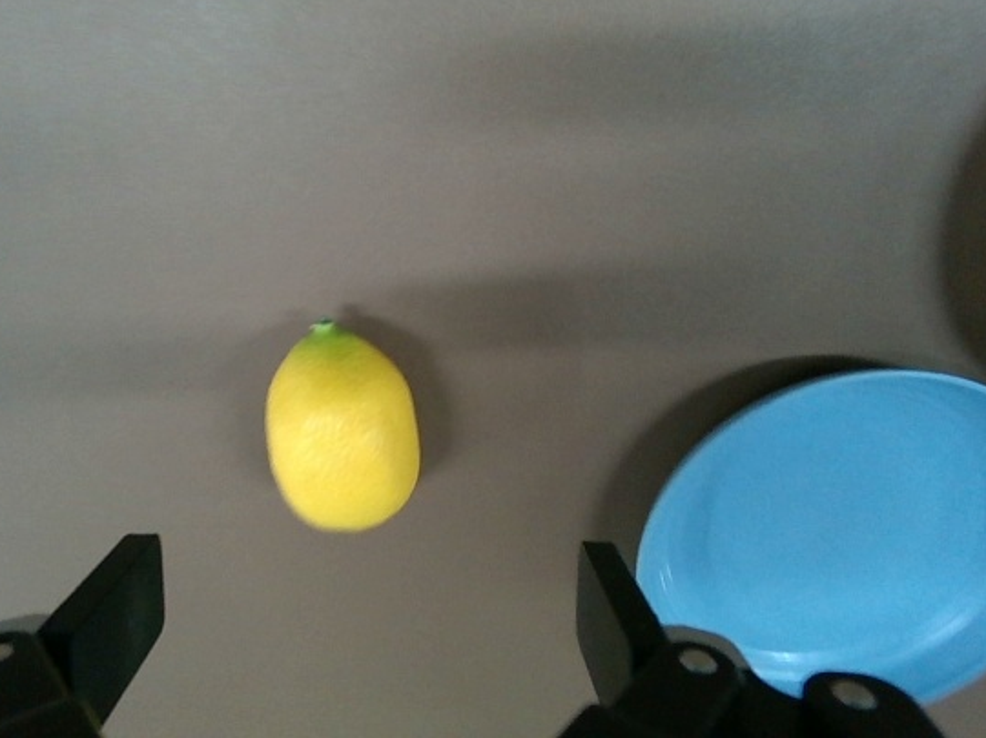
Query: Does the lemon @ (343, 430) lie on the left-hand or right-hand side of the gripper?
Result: left
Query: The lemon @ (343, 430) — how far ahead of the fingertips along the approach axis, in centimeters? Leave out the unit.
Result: 10.5
